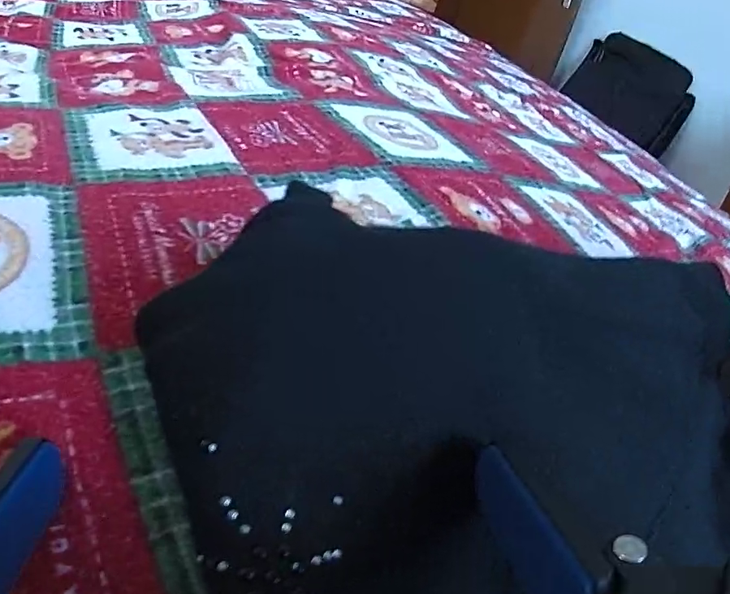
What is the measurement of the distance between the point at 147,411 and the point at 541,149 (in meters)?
0.44

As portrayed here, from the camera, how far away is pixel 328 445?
0.356ft

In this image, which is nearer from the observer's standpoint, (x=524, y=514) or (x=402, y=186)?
(x=524, y=514)

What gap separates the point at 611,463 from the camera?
0.13 meters

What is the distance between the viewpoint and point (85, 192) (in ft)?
0.58

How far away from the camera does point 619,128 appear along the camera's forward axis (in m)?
1.96

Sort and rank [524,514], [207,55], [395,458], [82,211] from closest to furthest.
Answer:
[524,514] → [395,458] → [82,211] → [207,55]

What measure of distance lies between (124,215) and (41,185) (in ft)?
0.14

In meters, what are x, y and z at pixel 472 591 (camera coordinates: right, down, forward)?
(0.028, 0.066, 0.098)

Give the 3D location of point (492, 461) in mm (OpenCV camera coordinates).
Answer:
(30, 37, 108)

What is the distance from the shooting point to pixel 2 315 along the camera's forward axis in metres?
0.12

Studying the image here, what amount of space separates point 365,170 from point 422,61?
378mm

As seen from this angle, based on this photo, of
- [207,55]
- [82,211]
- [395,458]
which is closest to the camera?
[395,458]

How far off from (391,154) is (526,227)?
0.09m

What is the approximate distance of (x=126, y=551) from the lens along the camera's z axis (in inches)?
3.55

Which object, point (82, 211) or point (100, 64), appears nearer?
point (82, 211)

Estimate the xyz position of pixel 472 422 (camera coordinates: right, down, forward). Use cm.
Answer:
(2.8, 3.1, 12.1)

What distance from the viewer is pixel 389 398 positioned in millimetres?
118

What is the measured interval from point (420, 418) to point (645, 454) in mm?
87

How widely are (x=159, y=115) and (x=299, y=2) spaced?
0.59 m

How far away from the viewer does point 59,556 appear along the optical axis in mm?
82

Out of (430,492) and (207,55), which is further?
(207,55)

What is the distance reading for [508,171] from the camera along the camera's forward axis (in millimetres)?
356
